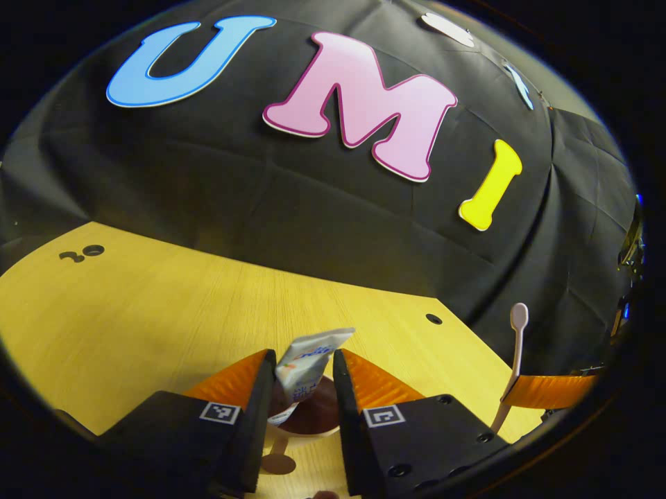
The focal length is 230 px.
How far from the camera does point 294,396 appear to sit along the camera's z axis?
109 millimetres

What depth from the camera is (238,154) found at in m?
0.32

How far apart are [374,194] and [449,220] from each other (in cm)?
22.2

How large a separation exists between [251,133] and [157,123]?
19.0cm

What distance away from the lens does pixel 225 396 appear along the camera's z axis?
0.07 m

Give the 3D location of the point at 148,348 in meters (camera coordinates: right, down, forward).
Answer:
(-0.214, 0.134, 0.168)

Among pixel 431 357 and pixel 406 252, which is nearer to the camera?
pixel 431 357

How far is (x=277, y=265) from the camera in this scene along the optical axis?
0.47 meters

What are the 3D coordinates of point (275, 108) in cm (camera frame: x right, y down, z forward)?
(-8.7, -26.9, 29.2)

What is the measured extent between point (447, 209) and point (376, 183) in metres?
0.20

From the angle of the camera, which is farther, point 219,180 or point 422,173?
point 422,173

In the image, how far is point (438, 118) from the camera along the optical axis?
1.176ft

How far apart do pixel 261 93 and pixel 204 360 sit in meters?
0.46

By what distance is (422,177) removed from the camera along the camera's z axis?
0.42 meters

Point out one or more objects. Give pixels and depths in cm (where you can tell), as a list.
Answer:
- toothpaste [306, 366]: 11.7 cm
- cup [311, 421]

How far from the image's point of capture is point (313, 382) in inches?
4.64

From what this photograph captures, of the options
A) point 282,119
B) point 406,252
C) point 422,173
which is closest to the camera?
point 282,119

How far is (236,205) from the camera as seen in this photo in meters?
0.38
